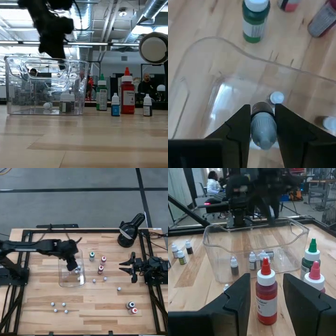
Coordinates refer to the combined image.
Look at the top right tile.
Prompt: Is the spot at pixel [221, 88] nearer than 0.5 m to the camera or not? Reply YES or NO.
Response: YES

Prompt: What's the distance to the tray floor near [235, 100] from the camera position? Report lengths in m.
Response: Roughly 0.242 m from the viewpoint.

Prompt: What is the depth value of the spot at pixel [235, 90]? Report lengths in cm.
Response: 24.4 cm.

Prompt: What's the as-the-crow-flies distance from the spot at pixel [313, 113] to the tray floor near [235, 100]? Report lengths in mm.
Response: Estimated: 128 mm.

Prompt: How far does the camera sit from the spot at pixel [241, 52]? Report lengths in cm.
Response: Estimated at 25.4 cm.

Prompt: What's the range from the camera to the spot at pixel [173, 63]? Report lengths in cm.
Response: The spot at pixel [173, 63] sits about 24.7 cm away.

